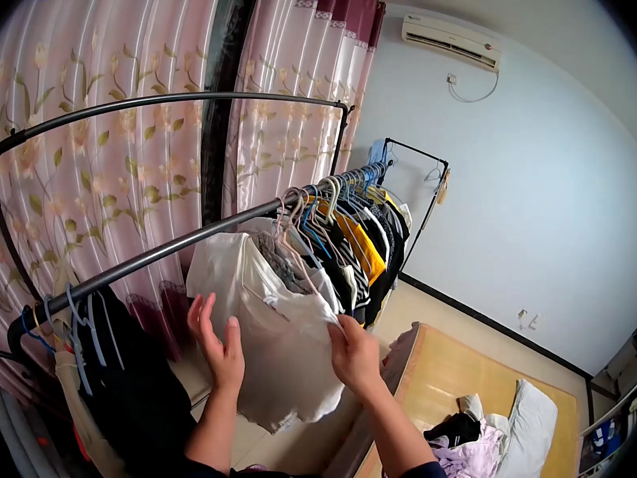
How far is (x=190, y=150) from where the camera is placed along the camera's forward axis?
2.513 ft

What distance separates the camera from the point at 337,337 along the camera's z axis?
1.126ft

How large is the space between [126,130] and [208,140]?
54.7cm

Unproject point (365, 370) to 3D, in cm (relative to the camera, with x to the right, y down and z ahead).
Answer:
(6.7, 18.2, 30.1)

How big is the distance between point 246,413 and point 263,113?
1.186 meters

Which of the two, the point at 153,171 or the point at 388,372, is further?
the point at 388,372

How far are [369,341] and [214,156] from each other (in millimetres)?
1049

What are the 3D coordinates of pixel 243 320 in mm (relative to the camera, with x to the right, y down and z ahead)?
(-156, 169, 474)

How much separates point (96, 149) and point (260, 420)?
1.027 m

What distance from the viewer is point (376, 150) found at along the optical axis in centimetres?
189.6

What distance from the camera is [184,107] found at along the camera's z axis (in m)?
0.663

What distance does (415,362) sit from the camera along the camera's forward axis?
3.414ft

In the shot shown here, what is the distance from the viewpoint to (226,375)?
11.56 inches

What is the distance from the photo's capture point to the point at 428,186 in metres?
1.813

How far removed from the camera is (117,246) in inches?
27.29

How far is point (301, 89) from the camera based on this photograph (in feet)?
3.798

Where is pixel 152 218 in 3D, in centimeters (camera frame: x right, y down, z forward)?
(-64.2, -7.9, 78.9)

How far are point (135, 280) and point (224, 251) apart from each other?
713 mm

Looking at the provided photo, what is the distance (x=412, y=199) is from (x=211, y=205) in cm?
158.8
